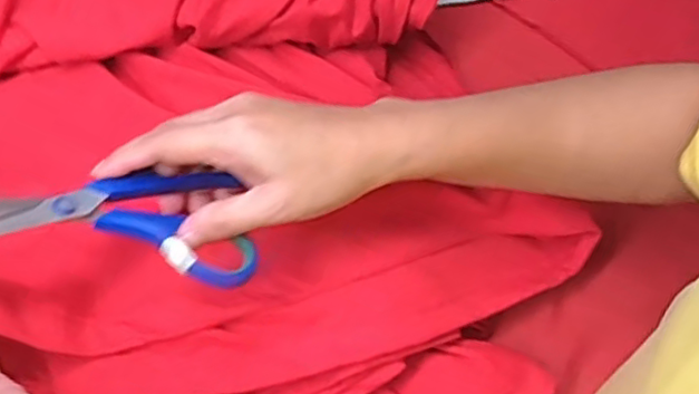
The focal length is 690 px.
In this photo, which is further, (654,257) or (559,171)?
(654,257)

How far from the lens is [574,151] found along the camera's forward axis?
15.08 inches

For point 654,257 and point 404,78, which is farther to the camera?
point 404,78

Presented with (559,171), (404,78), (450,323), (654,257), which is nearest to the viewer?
(559,171)

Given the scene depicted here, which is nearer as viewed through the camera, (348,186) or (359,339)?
(348,186)

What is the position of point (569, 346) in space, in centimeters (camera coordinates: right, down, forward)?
(15.0, 10.2, 47.4)

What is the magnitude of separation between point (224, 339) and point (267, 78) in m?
0.185

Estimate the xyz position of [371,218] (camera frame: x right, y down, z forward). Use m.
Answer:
(0.014, 0.013, 0.423)

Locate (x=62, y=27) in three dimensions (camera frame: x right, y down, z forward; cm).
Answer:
(-19.0, -11.3, 45.9)

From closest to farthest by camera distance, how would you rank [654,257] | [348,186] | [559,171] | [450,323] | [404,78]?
[348,186], [559,171], [450,323], [654,257], [404,78]

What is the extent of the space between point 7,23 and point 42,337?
0.219m

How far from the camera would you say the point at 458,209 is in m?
0.444

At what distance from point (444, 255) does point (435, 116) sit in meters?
0.105

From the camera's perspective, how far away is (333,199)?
35.0 cm

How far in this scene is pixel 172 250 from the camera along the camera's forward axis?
1.146ft

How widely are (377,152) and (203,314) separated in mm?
151

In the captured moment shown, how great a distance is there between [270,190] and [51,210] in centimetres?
10.5

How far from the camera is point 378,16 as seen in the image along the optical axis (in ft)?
1.555

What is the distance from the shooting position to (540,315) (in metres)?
0.484

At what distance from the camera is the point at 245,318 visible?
0.416 metres

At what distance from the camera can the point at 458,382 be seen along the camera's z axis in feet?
1.445

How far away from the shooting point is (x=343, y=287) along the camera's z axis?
1.373 ft

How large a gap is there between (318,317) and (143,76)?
0.201 metres
